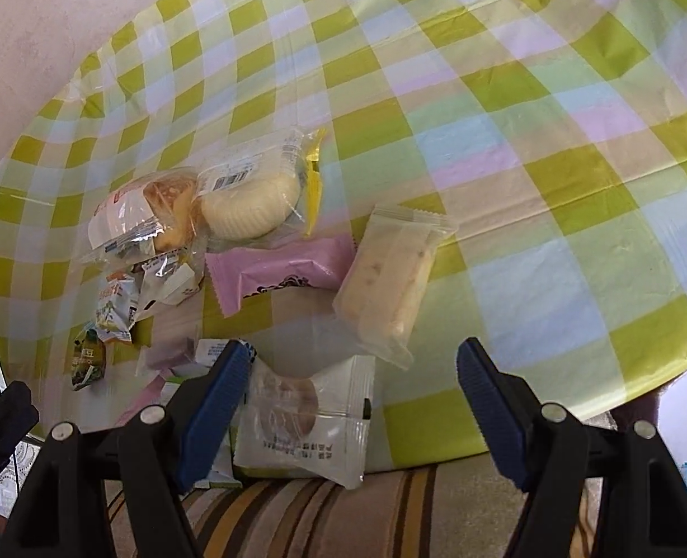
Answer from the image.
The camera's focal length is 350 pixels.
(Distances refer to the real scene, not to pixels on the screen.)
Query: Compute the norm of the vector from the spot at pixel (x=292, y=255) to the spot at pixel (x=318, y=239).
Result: 0.9 inches.
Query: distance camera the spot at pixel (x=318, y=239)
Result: 7.7 inches.
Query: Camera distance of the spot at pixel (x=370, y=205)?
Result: 8.2 inches.
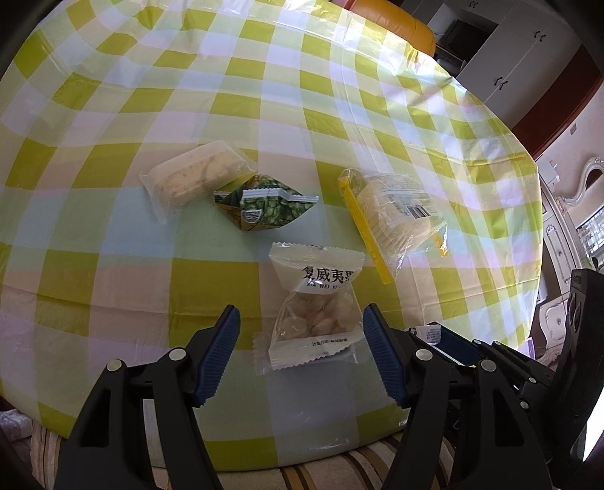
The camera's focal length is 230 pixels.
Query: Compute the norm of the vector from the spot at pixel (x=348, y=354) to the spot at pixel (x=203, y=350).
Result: 4.0 inches.
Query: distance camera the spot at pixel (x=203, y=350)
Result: 2.9 inches.
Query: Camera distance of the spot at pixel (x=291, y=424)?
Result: 4.4 inches.
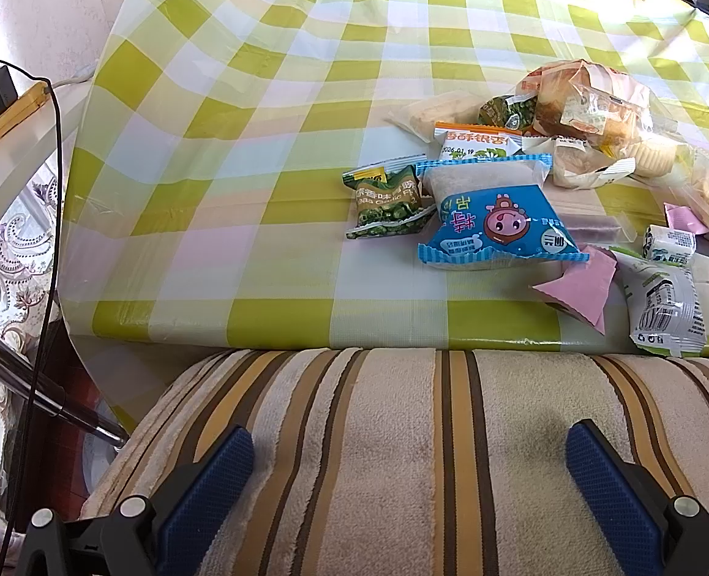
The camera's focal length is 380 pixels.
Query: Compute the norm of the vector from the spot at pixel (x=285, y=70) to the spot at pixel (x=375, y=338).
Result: 13.6 inches.
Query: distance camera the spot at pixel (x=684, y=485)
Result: 2.8 inches.
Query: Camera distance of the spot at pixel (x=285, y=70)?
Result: 14.6 inches.
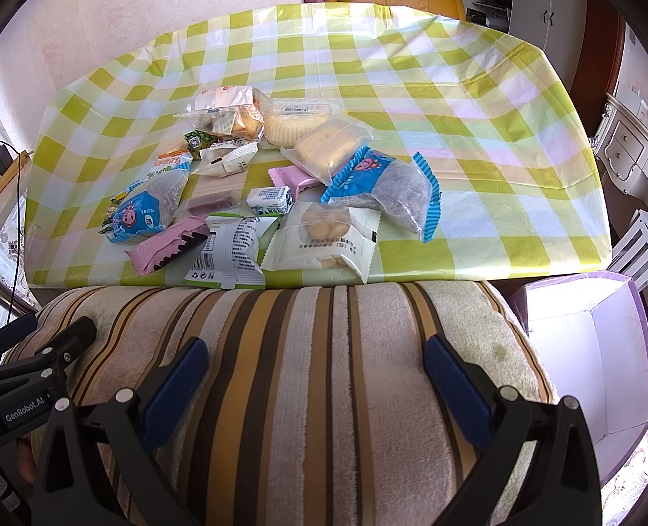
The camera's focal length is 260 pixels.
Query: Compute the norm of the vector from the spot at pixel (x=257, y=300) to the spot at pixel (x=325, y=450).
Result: 3.5 inches.
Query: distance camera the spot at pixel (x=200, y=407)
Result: 3.4 inches.
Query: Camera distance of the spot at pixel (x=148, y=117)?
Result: 14.5 inches.
